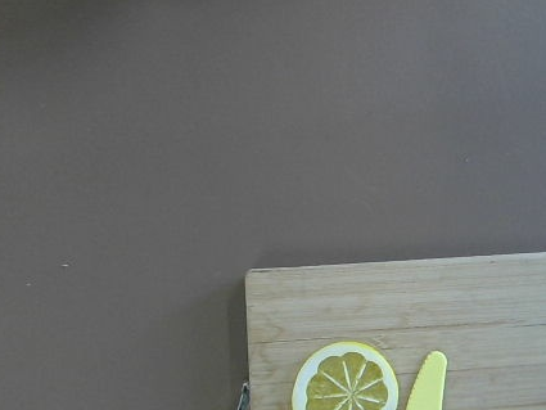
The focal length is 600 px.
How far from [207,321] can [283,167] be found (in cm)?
9.9

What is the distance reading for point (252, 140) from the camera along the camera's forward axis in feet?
1.155

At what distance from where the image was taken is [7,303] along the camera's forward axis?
1.093ft

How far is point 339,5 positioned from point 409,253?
154 mm

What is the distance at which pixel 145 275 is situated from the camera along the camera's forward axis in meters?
0.338

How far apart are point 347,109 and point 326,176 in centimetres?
4.2

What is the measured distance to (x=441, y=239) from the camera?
34.8 cm

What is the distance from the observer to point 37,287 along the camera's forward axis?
33.5 cm

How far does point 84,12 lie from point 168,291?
167 mm

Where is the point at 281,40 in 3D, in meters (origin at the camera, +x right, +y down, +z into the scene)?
(0.006, -0.097, 0.361)

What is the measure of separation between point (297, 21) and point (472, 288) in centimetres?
18.7

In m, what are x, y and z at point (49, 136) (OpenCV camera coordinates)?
(-0.125, -0.038, 0.348)

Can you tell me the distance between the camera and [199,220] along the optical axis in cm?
34.4

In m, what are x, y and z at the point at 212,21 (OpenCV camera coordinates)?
(-0.035, -0.107, 0.361)

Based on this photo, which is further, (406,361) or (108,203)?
(108,203)

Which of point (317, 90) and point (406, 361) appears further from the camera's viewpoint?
point (317, 90)

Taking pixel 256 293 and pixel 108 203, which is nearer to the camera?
pixel 256 293

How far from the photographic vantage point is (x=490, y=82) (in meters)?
0.363

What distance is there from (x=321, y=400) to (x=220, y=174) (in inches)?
5.47

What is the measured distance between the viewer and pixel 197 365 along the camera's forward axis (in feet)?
1.089

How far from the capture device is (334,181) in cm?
35.0
